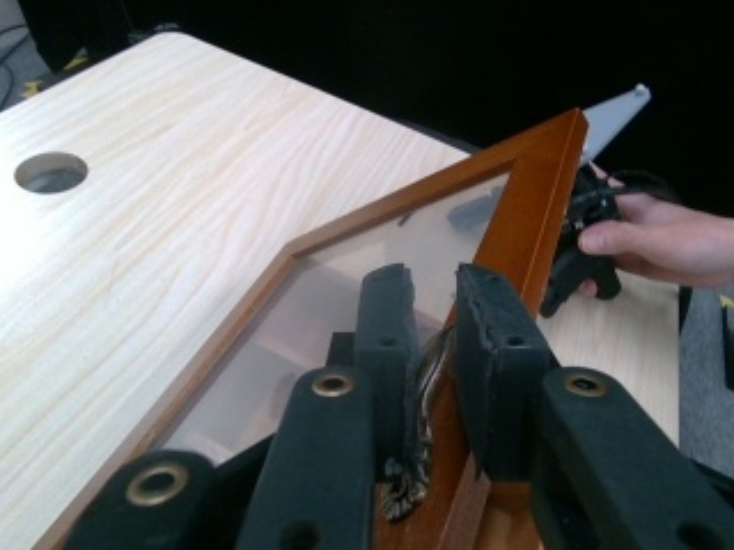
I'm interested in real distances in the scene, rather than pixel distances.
**Question:** How much distance lies between the spot at pixel x=693, y=418 and the spot at pixel x=696, y=315, point to point?
**Answer:** The Euclidean distance from the spot at pixel x=693, y=418 to the spot at pixel x=696, y=315 measures 40.4cm.

**Question:** In this image, which is closer: the spot at pixel x=33, y=63 or the spot at pixel x=182, y=58?
**Answer:** Comparing the spot at pixel x=33, y=63 with the spot at pixel x=182, y=58, the nearer to the camera is the spot at pixel x=182, y=58.

**Question:** Distance of the spot at pixel x=696, y=315 from the lens?
**Answer:** From the lens, the spot at pixel x=696, y=315 is about 155.0cm away.

**Question:** How much farther off is the spot at pixel x=693, y=418 than the spot at pixel x=336, y=195?
**Answer:** Along the optical axis, the spot at pixel x=693, y=418 lies beyond the spot at pixel x=336, y=195 by 84.2cm.

**Question:** How far away does the spot at pixel x=241, y=159 sit from the point where this was shot?
**Answer:** Looking through the camera, the spot at pixel x=241, y=159 is about 45.6cm away.

**Question:** distance from camera to the spot at pixel x=287, y=200?
**Answer:** The spot at pixel x=287, y=200 is at a depth of 43.5cm.

